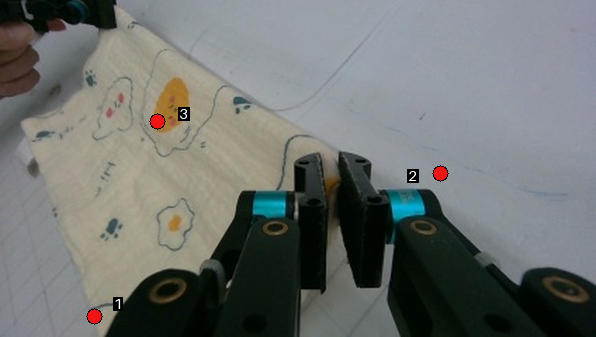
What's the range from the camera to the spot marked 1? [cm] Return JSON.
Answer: {"estimate_cm": 16.3}
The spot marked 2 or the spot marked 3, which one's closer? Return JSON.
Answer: {"estimate": "spot marked 2"}
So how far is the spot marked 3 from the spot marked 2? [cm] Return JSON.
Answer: {"estimate_cm": 19.0}
